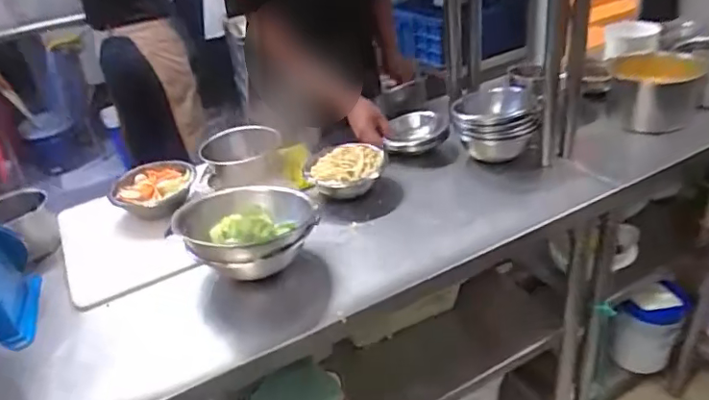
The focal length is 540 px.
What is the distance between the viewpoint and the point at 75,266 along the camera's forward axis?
3.649 ft

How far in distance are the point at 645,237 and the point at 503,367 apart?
597 millimetres

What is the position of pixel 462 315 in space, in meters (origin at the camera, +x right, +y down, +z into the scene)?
(0.252, 0.270, 1.266)

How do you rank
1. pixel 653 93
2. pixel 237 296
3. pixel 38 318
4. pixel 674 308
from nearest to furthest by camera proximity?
pixel 237 296 → pixel 38 318 → pixel 653 93 → pixel 674 308

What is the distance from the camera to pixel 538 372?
4.319 ft

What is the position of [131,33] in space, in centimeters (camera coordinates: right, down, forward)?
(-85.5, -63.8, 207.9)

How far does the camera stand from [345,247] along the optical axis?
1.01 meters

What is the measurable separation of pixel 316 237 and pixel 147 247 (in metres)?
0.33

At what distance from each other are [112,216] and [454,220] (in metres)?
0.66

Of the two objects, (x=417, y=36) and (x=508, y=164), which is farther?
(x=417, y=36)

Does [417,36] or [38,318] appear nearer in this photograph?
[38,318]

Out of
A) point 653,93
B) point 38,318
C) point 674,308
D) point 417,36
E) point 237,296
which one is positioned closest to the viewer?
point 237,296

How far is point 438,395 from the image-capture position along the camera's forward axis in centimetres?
111.2

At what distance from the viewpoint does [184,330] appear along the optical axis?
0.87 meters

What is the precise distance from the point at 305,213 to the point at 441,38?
152.2 cm

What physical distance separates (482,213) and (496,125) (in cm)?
17.4

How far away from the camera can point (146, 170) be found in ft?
3.64

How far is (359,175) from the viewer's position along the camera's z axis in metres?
1.05

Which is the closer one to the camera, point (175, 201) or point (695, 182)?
point (175, 201)

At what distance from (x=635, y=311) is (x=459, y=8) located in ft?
3.01

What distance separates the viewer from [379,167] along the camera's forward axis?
1074mm

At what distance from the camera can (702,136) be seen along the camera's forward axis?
47.22 inches

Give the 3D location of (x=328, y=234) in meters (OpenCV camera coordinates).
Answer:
(-0.049, 0.064, 1.012)
